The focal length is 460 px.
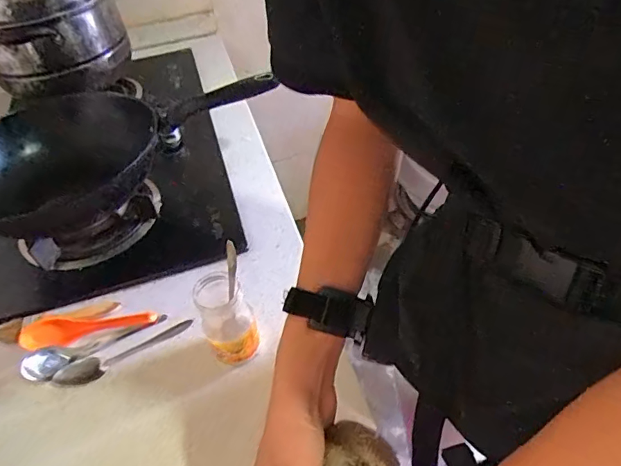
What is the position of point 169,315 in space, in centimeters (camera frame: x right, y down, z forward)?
(-19.3, 11.3, 64.5)

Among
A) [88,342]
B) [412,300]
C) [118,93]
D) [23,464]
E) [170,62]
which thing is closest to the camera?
[412,300]

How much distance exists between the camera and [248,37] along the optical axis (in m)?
1.293

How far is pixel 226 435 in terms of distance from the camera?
1.756 feet

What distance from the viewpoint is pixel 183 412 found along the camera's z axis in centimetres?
55.4

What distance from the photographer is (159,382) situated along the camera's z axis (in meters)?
0.584

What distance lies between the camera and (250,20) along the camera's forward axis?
1.284m

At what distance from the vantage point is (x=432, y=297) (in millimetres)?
367

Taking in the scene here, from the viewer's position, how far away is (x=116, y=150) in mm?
922

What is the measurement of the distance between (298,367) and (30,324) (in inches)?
17.84

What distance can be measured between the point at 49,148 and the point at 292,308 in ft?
2.034

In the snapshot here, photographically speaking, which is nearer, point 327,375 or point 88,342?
point 327,375

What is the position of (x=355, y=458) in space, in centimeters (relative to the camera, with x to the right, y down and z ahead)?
(3.5, 17.1, 35.2)

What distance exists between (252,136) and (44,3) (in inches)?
16.26

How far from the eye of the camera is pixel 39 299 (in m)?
0.773

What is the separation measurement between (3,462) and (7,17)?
26.39 inches

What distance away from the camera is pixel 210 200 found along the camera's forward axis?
2.618 feet

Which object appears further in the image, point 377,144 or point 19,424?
point 19,424

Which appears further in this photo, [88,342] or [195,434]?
[88,342]

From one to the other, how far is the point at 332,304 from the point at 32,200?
0.616m

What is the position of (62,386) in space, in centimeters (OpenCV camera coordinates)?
(-30.4, 18.9, 58.2)

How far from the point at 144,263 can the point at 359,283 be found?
440 mm

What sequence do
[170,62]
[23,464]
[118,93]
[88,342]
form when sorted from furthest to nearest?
1. [170,62]
2. [118,93]
3. [88,342]
4. [23,464]
